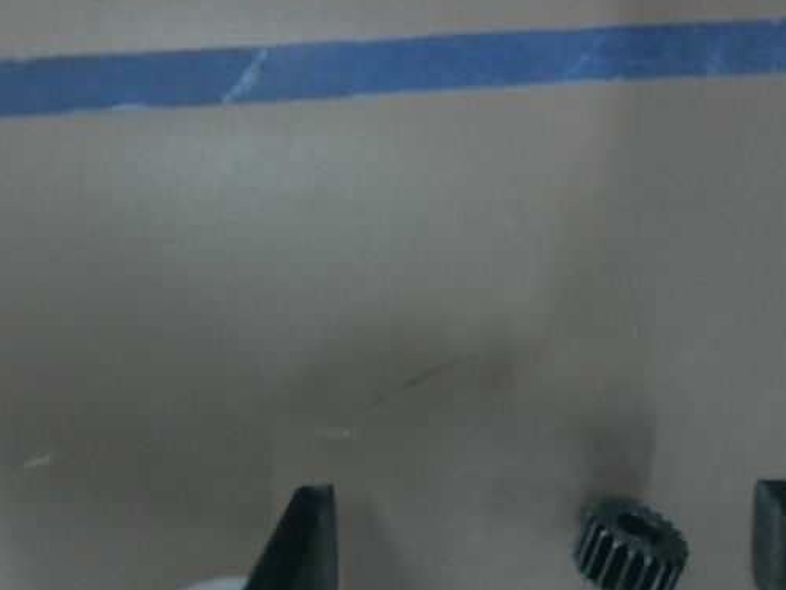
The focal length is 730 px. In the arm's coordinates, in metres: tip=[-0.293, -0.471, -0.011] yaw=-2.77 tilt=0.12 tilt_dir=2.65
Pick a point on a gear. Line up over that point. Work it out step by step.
Gear: at (628, 549)
Spot straight below the gripper: (539, 501)
Error right in the image ~ 0.016 m
Error up in the image ~ -0.004 m
Image right, in the arm's axes = (cos(yaw), sin(yaw)) = (cos(-2.77), sin(-2.77)) = (-0.932, -0.363)
Image up, in the arm's axes = (-sin(yaw), cos(yaw)) = (0.363, -0.932)
Move = error right * image right + error up * image up = 0.016 * (-0.932, -0.363) + (-0.004) * (0.363, -0.932) = (-0.016, -0.002) m
Goal = tip + move = (-0.293, -0.471) + (-0.016, -0.002) = (-0.309, -0.473) m
Distance to move = sqrt((-0.016)**2 + (-0.002)**2) = 0.016 m
Already lined up (within 0.02 m)? 0.016 < 0.02, so yes
